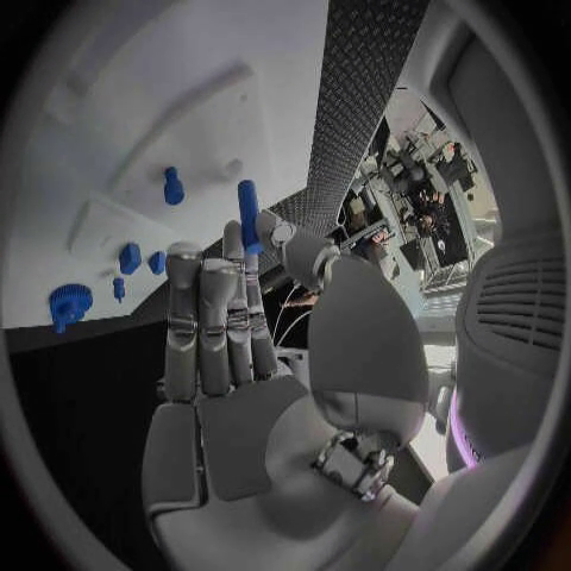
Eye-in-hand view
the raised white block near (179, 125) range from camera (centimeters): 6.3
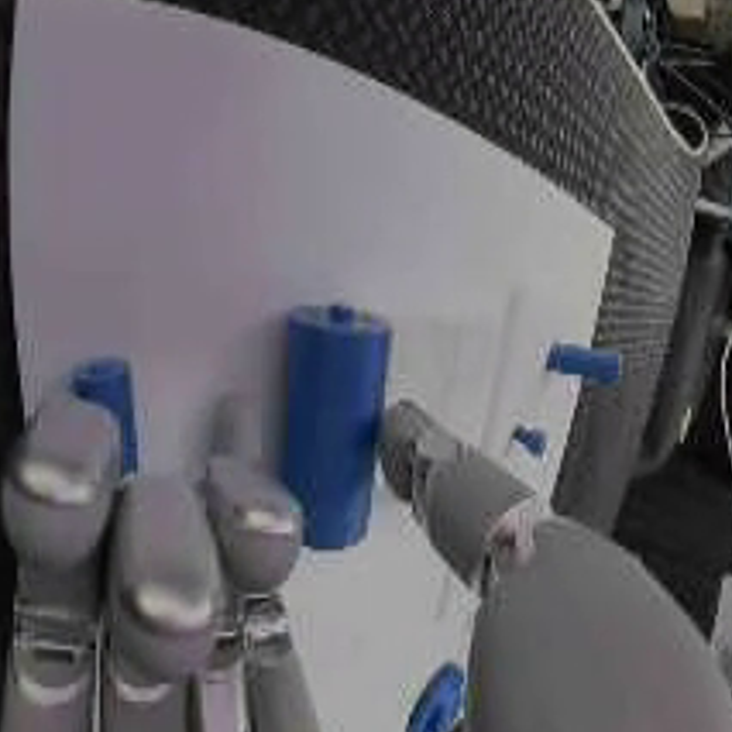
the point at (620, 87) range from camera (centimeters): 31.2
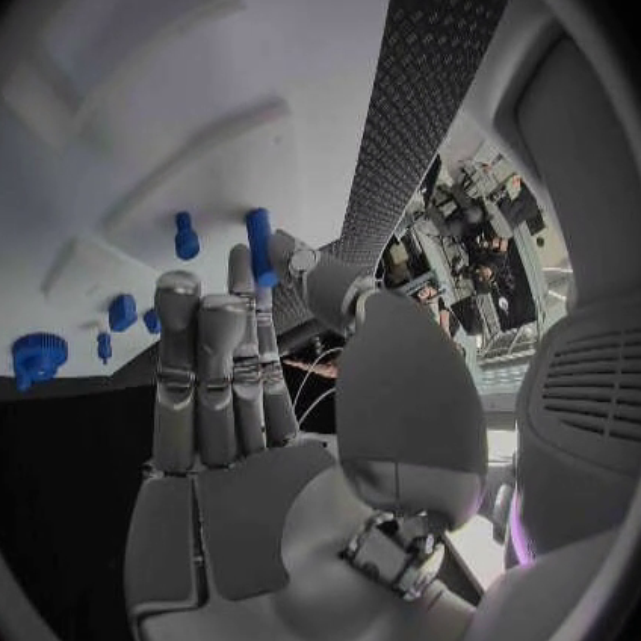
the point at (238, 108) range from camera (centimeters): 6.5
